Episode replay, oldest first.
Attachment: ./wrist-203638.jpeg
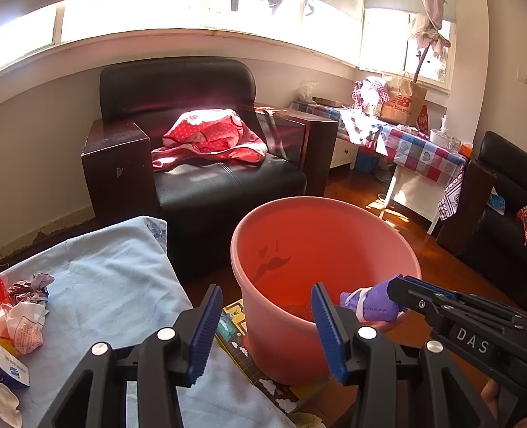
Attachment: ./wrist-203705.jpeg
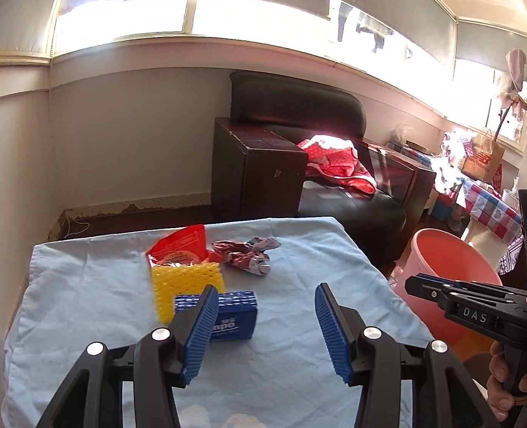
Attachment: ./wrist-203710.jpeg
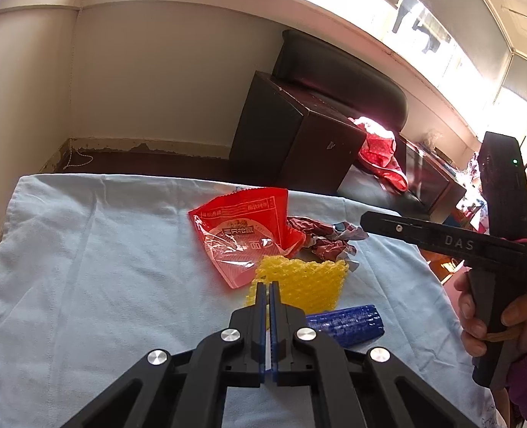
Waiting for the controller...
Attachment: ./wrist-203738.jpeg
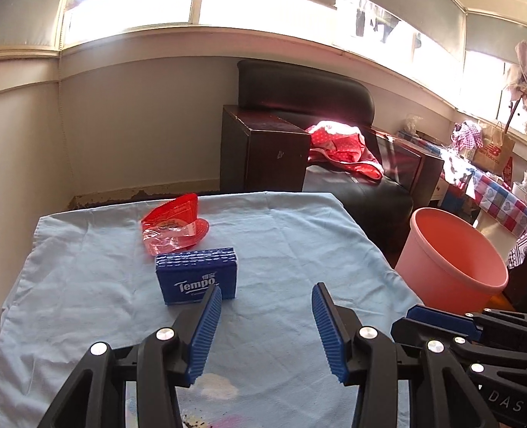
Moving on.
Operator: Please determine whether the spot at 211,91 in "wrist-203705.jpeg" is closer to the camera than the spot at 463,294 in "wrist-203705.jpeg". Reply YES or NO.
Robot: NO
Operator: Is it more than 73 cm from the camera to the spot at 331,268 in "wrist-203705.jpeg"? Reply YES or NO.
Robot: NO
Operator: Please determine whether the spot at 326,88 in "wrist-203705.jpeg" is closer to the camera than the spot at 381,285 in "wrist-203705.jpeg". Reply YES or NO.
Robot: NO
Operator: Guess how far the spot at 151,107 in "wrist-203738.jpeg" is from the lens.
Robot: I'd say 104.9 cm.
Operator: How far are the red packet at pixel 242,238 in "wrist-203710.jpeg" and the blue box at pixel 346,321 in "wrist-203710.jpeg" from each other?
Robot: Estimated: 11.2 cm.
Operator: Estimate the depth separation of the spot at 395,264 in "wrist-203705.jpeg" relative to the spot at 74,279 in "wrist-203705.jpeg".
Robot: Around 87.4 cm deeper.
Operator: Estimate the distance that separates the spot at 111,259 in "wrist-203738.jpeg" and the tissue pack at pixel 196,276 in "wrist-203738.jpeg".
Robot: Estimated: 14.3 cm.
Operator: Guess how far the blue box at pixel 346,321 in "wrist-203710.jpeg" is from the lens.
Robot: The blue box at pixel 346,321 in "wrist-203710.jpeg" sits about 12.1 cm away.
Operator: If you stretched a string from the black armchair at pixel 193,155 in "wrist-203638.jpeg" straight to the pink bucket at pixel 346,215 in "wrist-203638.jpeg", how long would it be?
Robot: Somewhere around 67.9 cm.
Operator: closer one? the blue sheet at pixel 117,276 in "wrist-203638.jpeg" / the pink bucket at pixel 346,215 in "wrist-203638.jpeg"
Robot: The blue sheet.
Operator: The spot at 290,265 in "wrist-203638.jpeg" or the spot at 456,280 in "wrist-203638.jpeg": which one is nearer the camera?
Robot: The spot at 290,265 in "wrist-203638.jpeg" is the nearer one.
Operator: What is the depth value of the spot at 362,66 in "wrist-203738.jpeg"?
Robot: Somewhere near 120.0 cm.
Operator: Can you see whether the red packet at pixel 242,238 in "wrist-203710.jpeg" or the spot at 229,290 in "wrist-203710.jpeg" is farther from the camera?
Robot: The red packet at pixel 242,238 in "wrist-203710.jpeg" is the more distant one.
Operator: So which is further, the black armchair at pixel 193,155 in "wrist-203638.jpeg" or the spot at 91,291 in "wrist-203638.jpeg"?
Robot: I think the black armchair at pixel 193,155 in "wrist-203638.jpeg".
